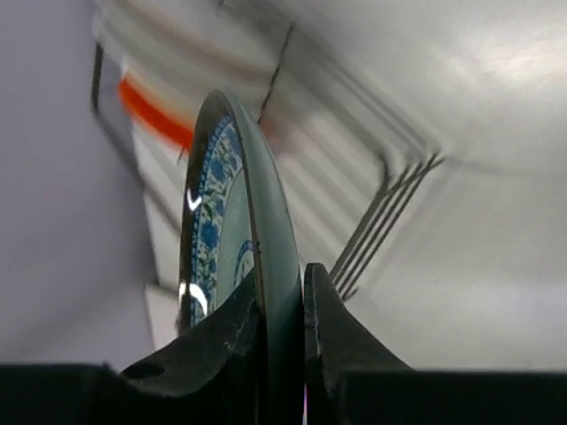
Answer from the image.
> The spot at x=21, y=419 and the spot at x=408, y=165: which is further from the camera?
The spot at x=408, y=165
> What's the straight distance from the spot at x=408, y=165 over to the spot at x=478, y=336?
15.8 cm
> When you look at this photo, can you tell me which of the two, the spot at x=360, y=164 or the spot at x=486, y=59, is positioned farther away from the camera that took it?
The spot at x=360, y=164
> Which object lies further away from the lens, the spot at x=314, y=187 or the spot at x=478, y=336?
The spot at x=314, y=187
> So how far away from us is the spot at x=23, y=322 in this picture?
80.4 cm
